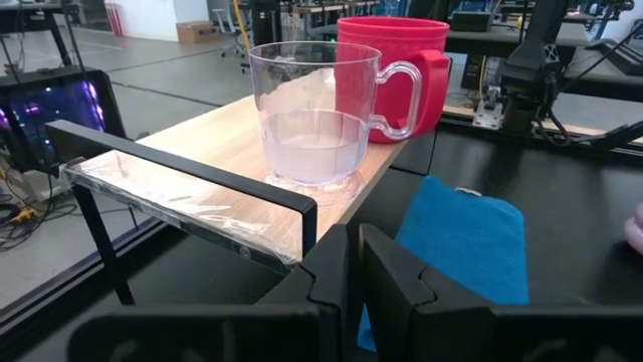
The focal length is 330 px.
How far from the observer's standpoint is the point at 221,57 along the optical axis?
5.03m

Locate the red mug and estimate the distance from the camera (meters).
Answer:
[354,50], 0.203 meters

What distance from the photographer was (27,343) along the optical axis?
0.28 meters

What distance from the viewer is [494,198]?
457 millimetres

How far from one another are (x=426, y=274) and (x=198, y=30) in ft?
21.36

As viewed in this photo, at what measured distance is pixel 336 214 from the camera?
7.54 inches

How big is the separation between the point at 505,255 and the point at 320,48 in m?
0.31

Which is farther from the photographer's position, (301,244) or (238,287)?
(238,287)

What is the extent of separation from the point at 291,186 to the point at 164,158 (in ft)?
0.24

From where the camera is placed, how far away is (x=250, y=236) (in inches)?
6.78

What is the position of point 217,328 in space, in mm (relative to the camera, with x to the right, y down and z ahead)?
(-12, 16, 36)

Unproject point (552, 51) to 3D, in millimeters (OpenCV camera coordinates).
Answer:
(406, -236, 572)

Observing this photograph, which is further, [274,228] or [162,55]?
[162,55]

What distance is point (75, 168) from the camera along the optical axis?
0.23 metres

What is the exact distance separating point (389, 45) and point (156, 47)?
6.25 m

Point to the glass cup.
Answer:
(316, 111)

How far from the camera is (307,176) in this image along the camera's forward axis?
187 mm

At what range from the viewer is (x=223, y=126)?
0.31m

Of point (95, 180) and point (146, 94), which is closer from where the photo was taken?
point (95, 180)
